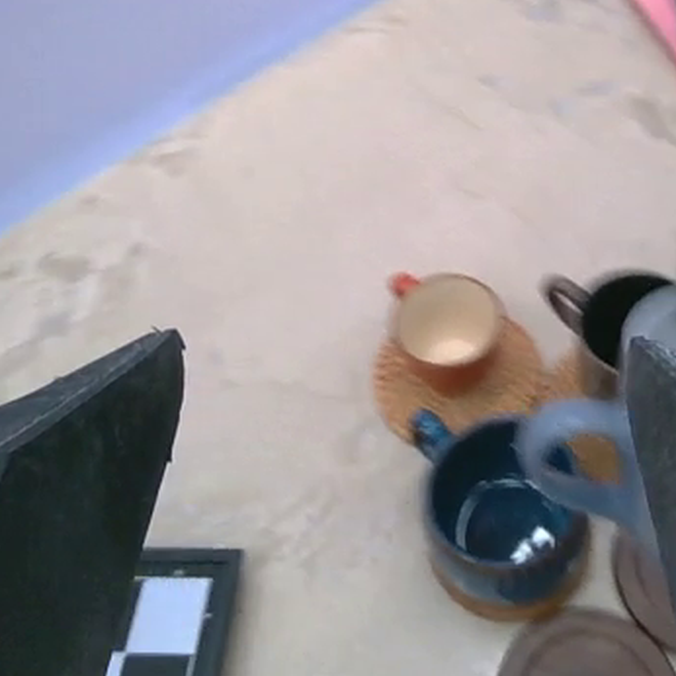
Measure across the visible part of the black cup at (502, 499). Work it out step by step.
Actual size ≈ 9.6 cm
Edges: (493, 418), (517, 617)
Size in pixels = √((517 - 493)² + (617 - 418)²) = 200 px
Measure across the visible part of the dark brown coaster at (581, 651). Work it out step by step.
Actual size ≈ 7.3 cm
Edges: (508, 649), (659, 649)
Size in pixels = 659 - 508 = 151 px
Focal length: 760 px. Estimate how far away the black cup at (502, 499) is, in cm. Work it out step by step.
Distance from the camera = focal length × actual size / size in pixels = 760 × 9.6 / 200 = 36.5 cm
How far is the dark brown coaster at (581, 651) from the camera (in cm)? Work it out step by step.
Distance from the camera = focal length × actual size / size in pixels = 760 × 7.3 / 151 = 36.7 cm
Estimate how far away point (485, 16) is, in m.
0.737
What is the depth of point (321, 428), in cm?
46.9
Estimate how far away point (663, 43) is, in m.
0.681
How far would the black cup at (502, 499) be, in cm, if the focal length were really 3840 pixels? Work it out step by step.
Distance from the camera = focal length × actual size / size in pixels = 3840 × 9.6 / 200 = 184.3 cm
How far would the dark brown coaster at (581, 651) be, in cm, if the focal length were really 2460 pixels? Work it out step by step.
Distance from the camera = focal length × actual size / size in pixels = 2460 × 7.3 / 151 = 118.9 cm
